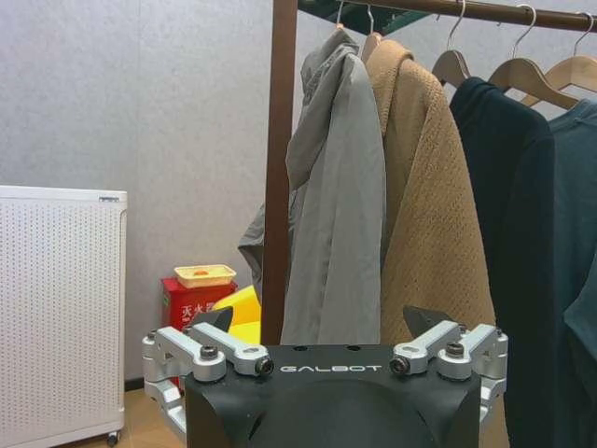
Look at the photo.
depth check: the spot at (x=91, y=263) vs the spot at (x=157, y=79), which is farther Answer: The spot at (x=157, y=79)
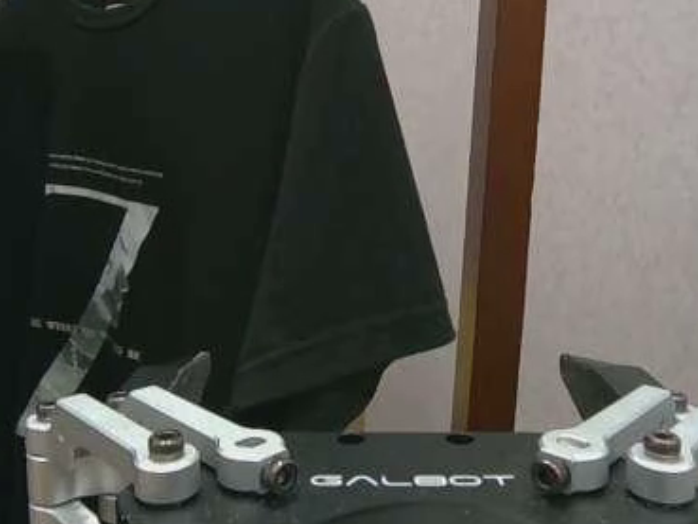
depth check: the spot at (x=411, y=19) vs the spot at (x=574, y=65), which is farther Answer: The spot at (x=411, y=19)
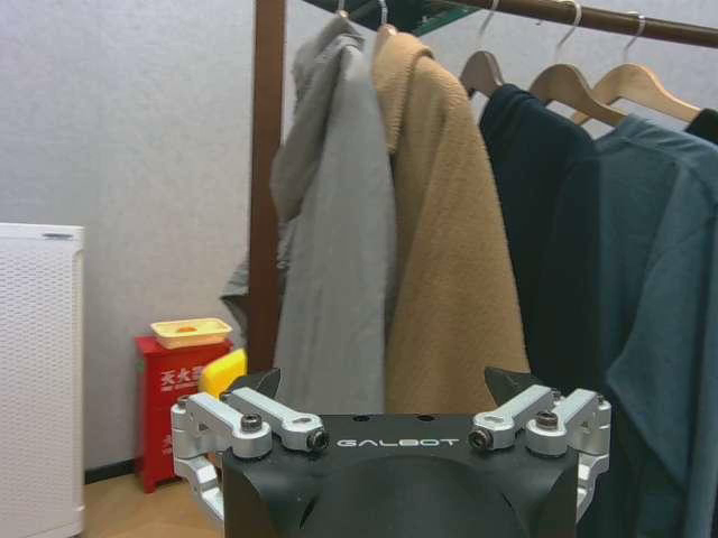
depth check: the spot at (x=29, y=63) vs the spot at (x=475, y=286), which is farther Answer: The spot at (x=29, y=63)
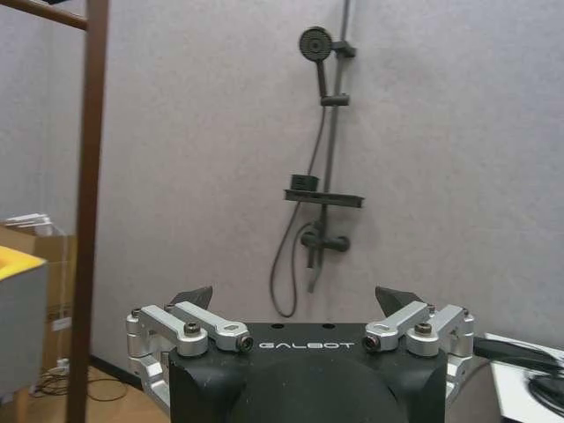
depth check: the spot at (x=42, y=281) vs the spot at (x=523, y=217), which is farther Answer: The spot at (x=42, y=281)
